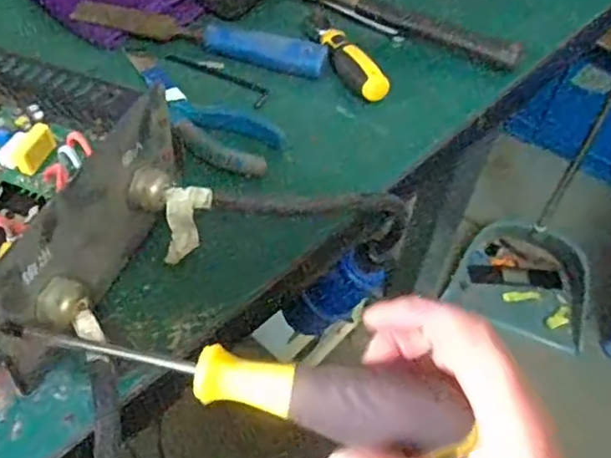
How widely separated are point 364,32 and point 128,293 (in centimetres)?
31.8

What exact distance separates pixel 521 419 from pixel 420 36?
38.9cm

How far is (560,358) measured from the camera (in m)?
1.369

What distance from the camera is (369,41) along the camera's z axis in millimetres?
545

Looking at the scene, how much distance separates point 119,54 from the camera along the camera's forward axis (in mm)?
522

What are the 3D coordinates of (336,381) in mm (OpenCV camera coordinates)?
(12, 59, 244)

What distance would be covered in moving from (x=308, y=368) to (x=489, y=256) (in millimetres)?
1299

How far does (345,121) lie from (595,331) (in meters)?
1.055

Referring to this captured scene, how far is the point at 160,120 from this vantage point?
0.373m

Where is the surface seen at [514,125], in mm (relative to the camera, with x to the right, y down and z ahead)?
(537, -268, 1656)

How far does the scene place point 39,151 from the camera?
35.1 cm

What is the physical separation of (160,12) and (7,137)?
9.81 inches

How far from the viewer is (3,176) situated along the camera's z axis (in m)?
0.351

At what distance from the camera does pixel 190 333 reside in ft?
1.199

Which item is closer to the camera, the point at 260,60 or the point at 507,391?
the point at 507,391

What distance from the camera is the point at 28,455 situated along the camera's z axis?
0.315 m

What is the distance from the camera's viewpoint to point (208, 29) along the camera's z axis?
52.8 cm

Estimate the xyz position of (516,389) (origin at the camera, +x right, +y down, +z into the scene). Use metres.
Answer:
(0.076, 0.058, 0.232)

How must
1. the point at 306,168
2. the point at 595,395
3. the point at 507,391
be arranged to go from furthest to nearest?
the point at 595,395
the point at 306,168
the point at 507,391

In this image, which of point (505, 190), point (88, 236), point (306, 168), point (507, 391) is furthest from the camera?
point (505, 190)

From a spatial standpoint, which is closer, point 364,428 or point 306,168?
point 364,428

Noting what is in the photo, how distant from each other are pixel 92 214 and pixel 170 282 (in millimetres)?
76

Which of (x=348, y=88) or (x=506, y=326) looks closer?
(x=348, y=88)
